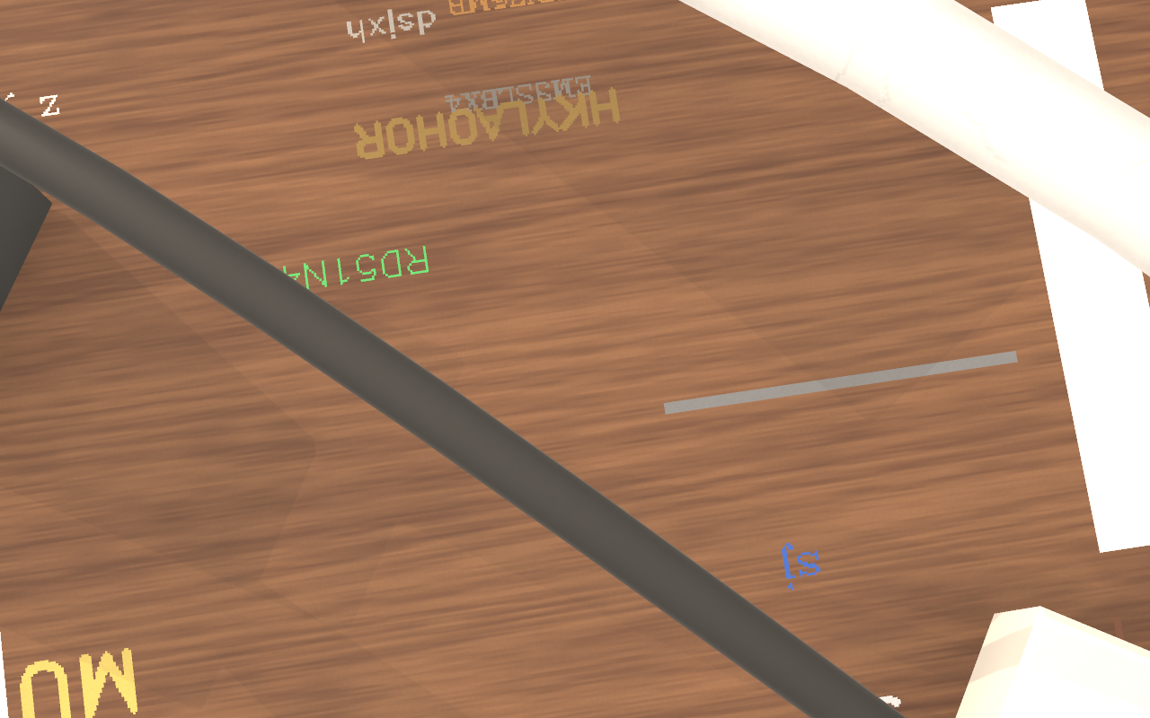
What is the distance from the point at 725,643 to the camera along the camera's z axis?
253 mm

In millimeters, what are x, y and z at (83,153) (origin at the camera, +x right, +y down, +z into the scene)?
(-66, -28, 248)

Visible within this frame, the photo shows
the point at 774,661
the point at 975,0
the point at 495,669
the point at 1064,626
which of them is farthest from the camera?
the point at 975,0

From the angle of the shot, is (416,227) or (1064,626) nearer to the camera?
(1064,626)

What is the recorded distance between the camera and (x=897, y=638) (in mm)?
476

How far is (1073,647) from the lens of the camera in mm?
425

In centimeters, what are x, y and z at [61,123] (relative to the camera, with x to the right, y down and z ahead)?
(-13.9, -6.4, 49.8)

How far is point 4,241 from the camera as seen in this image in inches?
18.55

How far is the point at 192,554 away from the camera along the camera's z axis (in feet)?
1.569

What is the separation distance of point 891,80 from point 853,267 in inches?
12.31

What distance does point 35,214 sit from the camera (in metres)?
0.484

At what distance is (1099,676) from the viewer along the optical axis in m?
0.424

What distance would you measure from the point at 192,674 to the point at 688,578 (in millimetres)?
255

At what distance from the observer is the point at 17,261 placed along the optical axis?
485 millimetres

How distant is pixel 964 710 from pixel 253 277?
280 millimetres

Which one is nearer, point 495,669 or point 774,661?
point 774,661

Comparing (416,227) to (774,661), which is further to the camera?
(416,227)

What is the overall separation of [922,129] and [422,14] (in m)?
0.334

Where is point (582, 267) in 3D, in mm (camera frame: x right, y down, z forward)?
(2, -25, 492)

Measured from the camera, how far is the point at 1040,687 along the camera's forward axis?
0.424 meters

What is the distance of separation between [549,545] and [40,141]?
0.252m

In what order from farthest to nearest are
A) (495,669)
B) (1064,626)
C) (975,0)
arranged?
(975,0) > (495,669) > (1064,626)

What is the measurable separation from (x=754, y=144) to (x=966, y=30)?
1.043ft
